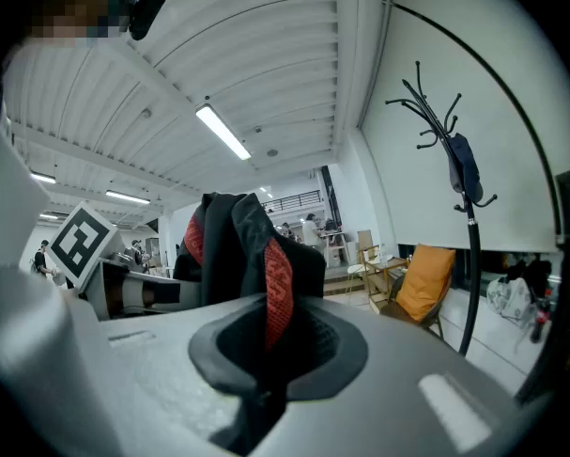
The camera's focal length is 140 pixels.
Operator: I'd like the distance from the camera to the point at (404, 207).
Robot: 4.3 ft
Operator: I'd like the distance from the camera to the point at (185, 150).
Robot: 6.6 ft
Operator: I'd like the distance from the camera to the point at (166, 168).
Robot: 7.4 ft
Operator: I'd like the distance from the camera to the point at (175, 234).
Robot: 12.4 ft
